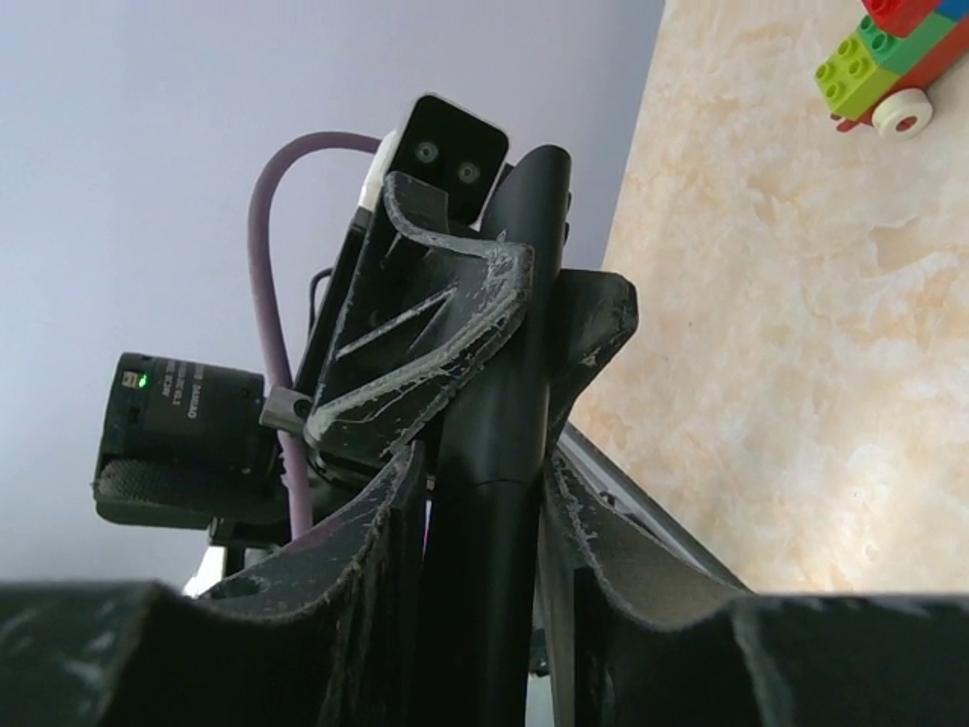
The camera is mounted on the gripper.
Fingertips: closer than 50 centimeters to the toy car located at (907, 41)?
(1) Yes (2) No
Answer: (1)
